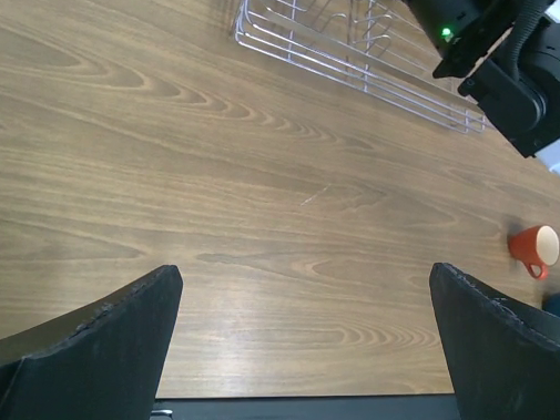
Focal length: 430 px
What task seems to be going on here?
A robot seems to be getting ready to move dishes to or from a wire rack.
Where along the depth axis is the spot at (497, 134), counting from the camera? (in millimetres)
697 mm
I want to know how far the rack located at (328, 45) is from the camera. (in millimetres)
549 mm
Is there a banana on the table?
No, there isn't.
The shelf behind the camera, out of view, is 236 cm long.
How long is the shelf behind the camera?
236 cm
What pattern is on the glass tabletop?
It's not glass; it has a wood-grain surface.
